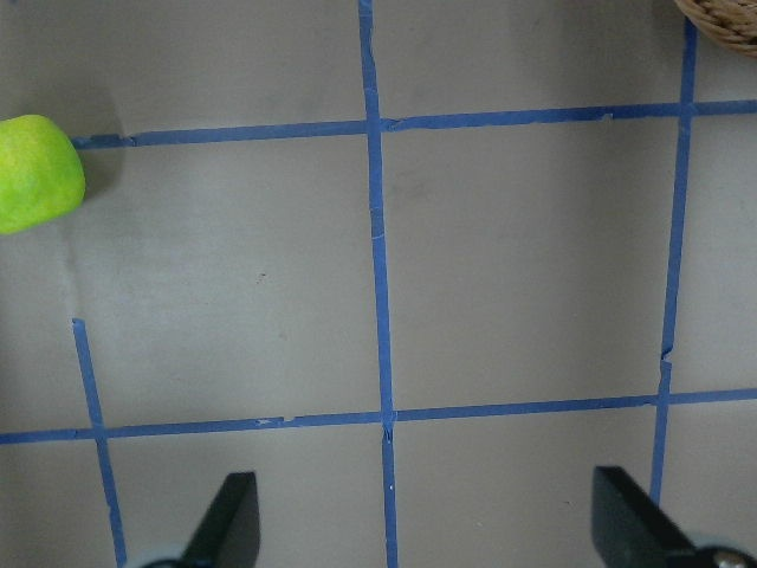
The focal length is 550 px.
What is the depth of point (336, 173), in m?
0.417
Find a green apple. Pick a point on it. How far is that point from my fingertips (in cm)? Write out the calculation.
Where the fingertips would meet: pixel (421, 482), depth ≈ 16.0 cm
Green apple: pixel (40, 165), depth ≈ 35.3 cm
Forward = object depth - fingertip depth = 35.3 - 16.0 = 19.3 cm
Right of the fingertips ≈ -23.1 cm
Down from the fingertips ≈ -13.4 cm
Total distance = sqrt(forward^2 + right^2 + down^2) = sqrt(19.3^2 + (-23.1)^2 + (-13.4)^2) = 32.9 cm
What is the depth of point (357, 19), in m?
0.391
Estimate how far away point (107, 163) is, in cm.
41.3
